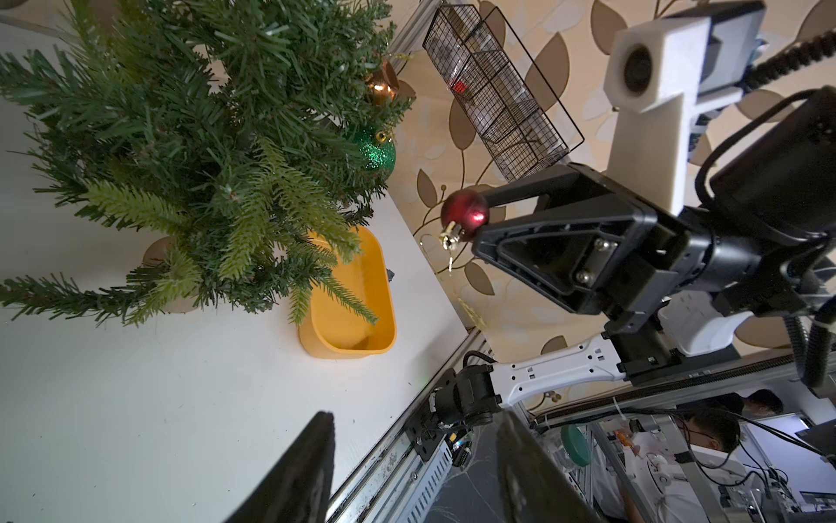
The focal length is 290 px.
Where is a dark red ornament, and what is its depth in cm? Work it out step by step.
Location: (466, 209)
Edge pixels: (447, 196), (478, 228)
Apparent span = sqrt((478 - 447)^2 + (228 - 196)^2) = 45 px
Real span ≈ 2.4 cm
Depth = focal length * real span / apparent span = 290 * 2.4 / 45 = 15.5 cm
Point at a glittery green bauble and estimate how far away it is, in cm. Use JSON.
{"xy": [379, 149], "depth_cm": 25.1}
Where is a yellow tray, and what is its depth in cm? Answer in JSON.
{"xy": [349, 333], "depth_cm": 52.0}
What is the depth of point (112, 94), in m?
0.16
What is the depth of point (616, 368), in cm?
43.5
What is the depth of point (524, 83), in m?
0.66
